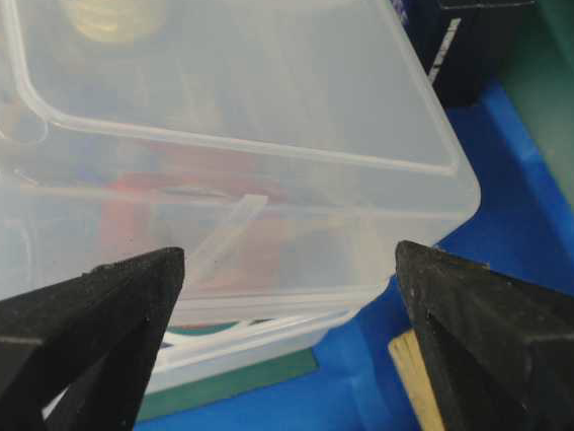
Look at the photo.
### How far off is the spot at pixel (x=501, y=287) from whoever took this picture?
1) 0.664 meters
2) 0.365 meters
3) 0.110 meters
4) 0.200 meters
3)

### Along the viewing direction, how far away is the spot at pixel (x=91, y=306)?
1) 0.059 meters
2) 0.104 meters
2)

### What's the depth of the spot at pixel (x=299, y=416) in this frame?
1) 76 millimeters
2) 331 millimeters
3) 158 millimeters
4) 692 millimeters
2)

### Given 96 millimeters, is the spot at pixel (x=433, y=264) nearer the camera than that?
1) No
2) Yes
1)

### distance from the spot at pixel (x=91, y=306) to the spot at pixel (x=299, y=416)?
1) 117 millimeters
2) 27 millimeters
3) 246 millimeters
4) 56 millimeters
3)

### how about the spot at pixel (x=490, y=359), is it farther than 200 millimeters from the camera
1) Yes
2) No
2)

